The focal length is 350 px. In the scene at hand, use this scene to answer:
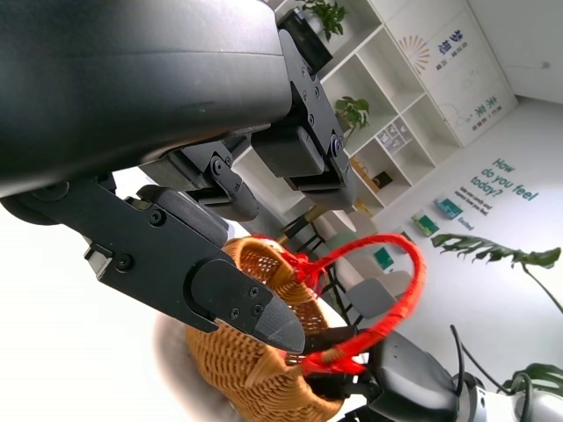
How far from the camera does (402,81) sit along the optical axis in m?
3.664

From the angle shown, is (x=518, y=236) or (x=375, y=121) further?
(x=375, y=121)

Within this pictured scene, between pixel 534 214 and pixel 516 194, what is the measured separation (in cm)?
27.1

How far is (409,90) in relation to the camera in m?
3.671

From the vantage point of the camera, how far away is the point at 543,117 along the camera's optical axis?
3.248 metres

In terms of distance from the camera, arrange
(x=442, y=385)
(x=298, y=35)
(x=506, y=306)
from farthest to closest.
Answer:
1. (x=298, y=35)
2. (x=506, y=306)
3. (x=442, y=385)

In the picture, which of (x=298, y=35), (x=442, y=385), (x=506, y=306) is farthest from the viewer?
(x=298, y=35)

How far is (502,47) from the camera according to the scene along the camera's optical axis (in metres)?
3.162

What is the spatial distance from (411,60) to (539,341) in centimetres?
257.7

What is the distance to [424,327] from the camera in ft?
9.067

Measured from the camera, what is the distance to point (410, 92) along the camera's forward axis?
3.643m

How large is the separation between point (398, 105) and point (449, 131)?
62.8 centimetres

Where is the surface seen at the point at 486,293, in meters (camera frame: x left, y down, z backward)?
(-1.496, 0.614, -2.581)

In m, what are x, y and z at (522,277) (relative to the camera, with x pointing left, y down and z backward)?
(-1.695, 0.476, -2.474)

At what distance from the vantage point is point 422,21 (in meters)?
3.173

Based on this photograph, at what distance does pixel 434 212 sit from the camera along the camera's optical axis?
137.16 inches

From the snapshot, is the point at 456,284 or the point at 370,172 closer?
the point at 456,284

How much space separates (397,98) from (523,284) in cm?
219.4

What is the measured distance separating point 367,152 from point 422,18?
1427mm

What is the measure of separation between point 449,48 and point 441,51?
86 mm

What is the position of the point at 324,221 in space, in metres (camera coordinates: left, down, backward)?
(-0.351, 0.093, -3.239)

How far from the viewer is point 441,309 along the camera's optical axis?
2.763m

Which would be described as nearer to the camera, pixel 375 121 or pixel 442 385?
pixel 442 385
